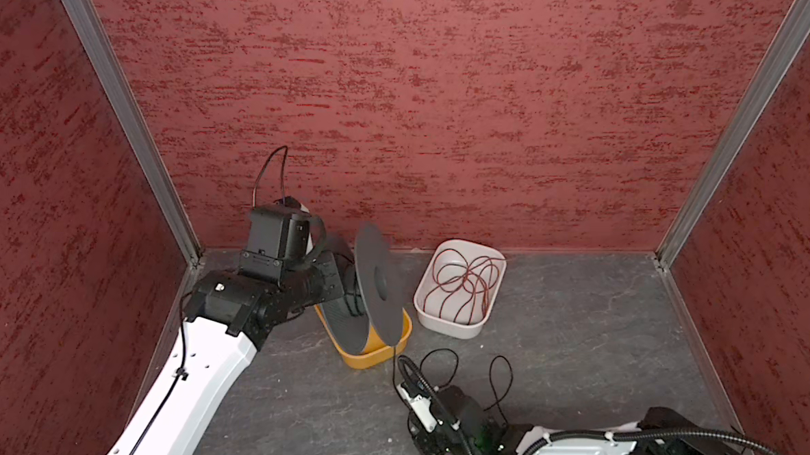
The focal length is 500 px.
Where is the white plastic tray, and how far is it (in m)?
(460, 280), 1.179 m
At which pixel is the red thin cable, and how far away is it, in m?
(464, 282), 1.175 m
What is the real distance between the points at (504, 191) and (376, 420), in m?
0.575
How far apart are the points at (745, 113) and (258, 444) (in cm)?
112.1
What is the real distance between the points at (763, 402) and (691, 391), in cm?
11.8
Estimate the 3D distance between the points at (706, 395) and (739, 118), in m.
0.548
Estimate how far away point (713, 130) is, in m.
1.009
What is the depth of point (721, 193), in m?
1.066
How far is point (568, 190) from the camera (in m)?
1.115
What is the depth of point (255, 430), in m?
0.951
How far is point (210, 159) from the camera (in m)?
1.068
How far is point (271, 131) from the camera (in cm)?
101.3
